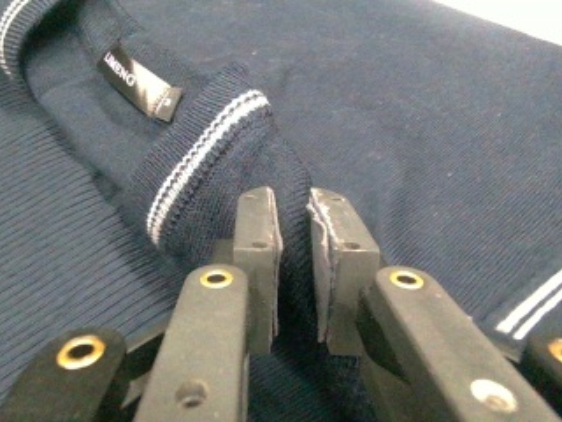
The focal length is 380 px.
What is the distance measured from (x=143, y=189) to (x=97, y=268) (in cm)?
5.4

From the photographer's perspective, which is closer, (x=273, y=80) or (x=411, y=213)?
(x=411, y=213)

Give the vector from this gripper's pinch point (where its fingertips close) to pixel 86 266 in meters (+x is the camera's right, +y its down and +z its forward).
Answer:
(-0.079, 0.015, 0.033)

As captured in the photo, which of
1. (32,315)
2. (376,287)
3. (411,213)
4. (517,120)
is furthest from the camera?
(517,120)

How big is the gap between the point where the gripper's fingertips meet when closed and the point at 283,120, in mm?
104

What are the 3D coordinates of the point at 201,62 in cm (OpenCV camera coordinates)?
(-4.9, -9.1, 23.2)

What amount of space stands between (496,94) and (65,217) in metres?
0.24

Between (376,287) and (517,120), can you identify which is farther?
(517,120)

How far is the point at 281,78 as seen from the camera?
22.6cm

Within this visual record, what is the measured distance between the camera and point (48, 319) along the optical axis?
0.13m

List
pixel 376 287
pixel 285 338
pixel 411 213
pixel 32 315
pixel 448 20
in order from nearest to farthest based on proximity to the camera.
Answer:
pixel 376 287 → pixel 285 338 → pixel 32 315 → pixel 411 213 → pixel 448 20

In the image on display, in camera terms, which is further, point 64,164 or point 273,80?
point 273,80

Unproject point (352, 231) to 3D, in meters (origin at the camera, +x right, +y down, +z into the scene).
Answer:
(0.016, 0.004, 0.085)

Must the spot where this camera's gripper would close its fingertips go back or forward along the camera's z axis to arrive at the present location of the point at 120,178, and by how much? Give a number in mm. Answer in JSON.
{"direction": "forward", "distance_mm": 39}

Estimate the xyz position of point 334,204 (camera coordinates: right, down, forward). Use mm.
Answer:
(13, -2, 98)

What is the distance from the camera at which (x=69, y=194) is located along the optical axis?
16.5 centimetres

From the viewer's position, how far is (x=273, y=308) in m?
0.08

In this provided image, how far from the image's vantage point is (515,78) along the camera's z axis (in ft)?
0.78

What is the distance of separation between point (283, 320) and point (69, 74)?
0.16m

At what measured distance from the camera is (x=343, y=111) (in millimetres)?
211

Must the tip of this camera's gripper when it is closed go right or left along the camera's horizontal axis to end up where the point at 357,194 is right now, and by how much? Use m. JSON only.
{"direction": "right", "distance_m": 0.031}

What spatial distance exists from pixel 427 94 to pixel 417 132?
0.04 m

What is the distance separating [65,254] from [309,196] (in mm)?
106

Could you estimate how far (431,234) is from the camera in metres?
0.16

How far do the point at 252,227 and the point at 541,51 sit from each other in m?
0.26

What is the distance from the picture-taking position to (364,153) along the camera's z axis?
19.0cm

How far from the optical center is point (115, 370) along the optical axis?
5.4 cm
